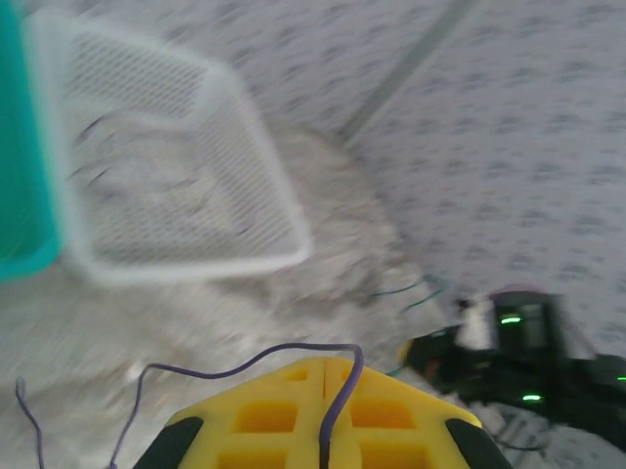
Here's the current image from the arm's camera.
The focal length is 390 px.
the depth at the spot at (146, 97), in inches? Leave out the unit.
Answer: 21.7
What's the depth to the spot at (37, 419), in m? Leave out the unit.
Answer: 0.313
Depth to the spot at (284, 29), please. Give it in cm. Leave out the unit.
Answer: 63.7
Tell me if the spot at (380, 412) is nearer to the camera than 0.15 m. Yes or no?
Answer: Yes
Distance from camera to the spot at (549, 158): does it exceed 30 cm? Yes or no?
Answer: Yes
